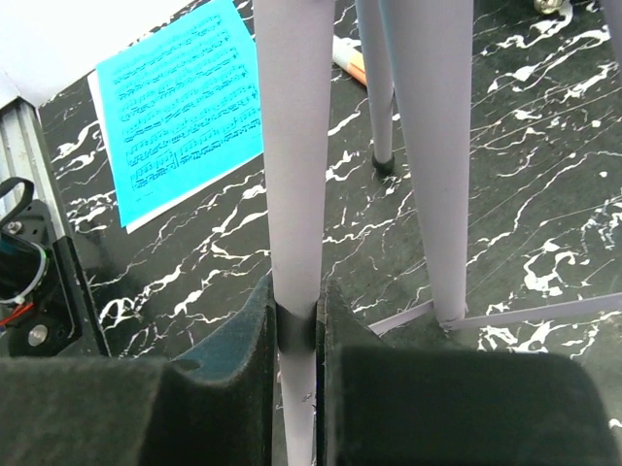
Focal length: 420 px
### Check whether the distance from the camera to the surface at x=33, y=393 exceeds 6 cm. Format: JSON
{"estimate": false}

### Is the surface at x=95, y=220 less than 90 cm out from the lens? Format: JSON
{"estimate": true}

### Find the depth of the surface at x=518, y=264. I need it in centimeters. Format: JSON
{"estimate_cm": 30.0}

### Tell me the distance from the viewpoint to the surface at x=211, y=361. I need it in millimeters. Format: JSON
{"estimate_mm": 75}

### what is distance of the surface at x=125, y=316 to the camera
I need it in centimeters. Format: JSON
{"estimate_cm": 38.5}

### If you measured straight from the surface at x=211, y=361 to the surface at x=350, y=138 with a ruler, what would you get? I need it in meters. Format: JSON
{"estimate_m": 0.347}

